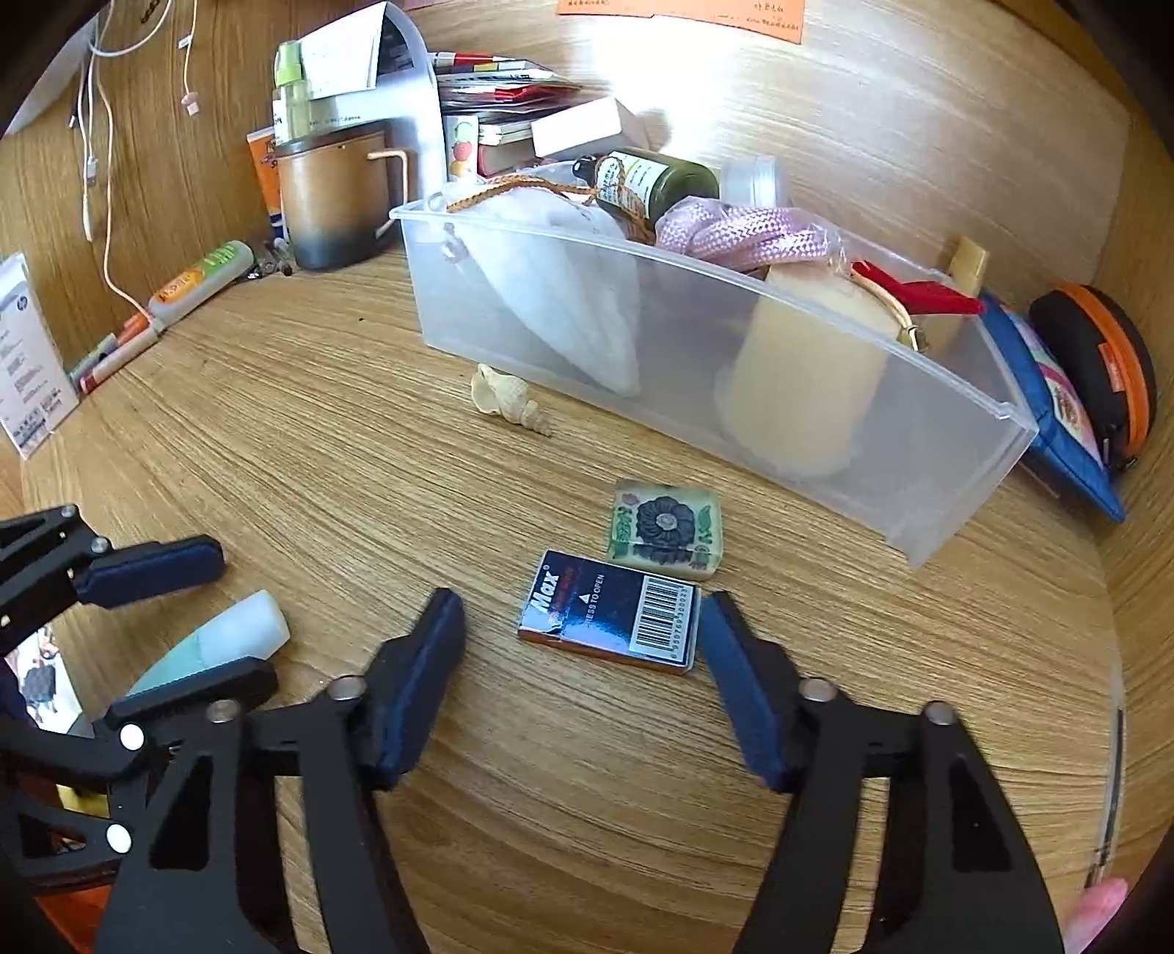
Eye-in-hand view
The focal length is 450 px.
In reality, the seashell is 18 millimetres wide.
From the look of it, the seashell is 171 millimetres from the camera.
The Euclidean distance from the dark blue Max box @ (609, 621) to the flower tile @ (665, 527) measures 34 millimetres.
